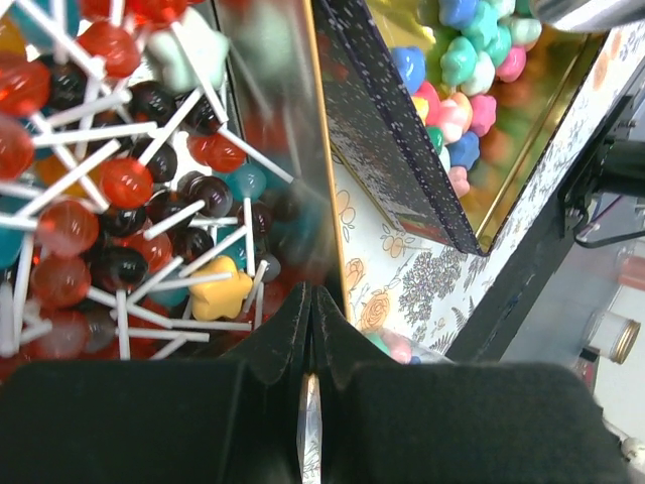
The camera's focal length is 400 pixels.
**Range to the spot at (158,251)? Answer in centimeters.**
11.7 centimeters

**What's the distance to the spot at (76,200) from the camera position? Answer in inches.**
3.9 inches

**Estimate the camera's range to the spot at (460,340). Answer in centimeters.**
34.3 centimeters

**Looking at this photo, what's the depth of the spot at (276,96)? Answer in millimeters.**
114 millimeters

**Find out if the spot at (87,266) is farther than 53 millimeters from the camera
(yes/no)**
yes

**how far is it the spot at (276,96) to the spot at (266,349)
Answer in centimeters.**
7.2 centimeters

